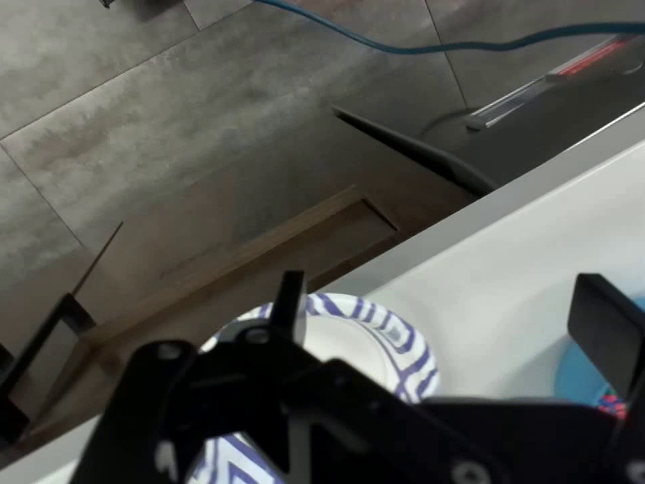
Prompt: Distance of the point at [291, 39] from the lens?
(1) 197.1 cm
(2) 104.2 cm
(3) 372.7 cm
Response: 2

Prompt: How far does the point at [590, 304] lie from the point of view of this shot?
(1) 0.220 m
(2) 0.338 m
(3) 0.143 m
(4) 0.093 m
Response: 3

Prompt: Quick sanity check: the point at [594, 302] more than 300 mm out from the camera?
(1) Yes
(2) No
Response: 2

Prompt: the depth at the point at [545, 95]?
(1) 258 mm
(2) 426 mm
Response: 2

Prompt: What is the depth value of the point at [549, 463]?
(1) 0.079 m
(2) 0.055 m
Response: 1

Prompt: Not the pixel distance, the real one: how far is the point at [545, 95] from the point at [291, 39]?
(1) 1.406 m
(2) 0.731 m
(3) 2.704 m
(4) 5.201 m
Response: 2

